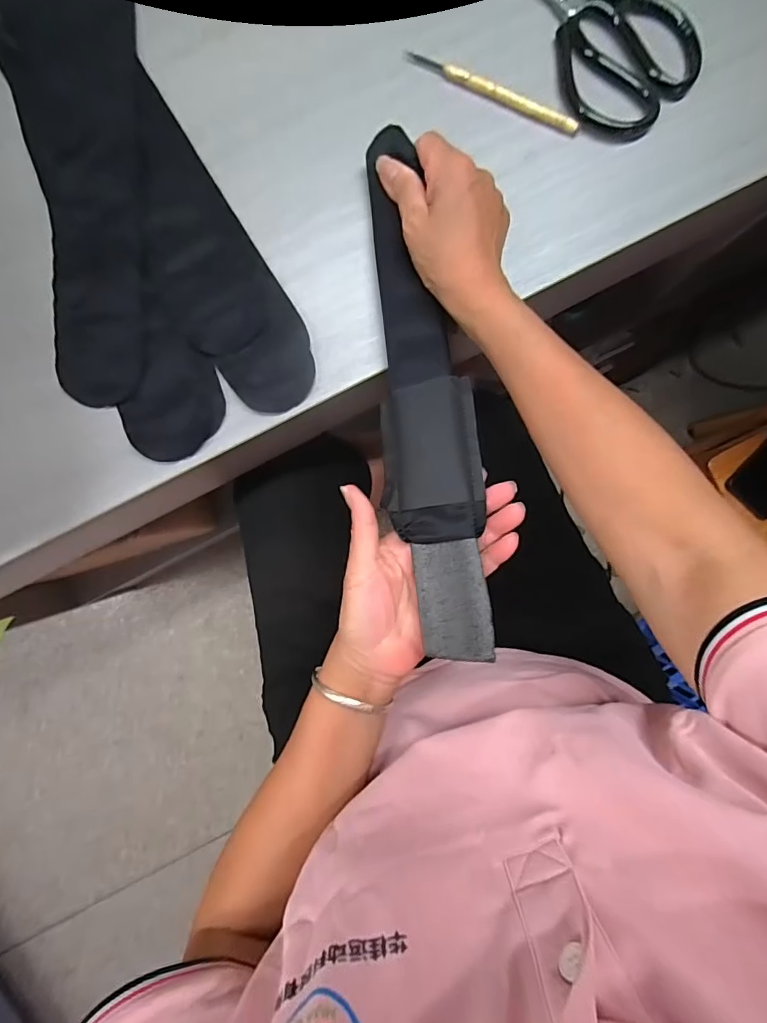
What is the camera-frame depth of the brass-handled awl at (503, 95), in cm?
38.3
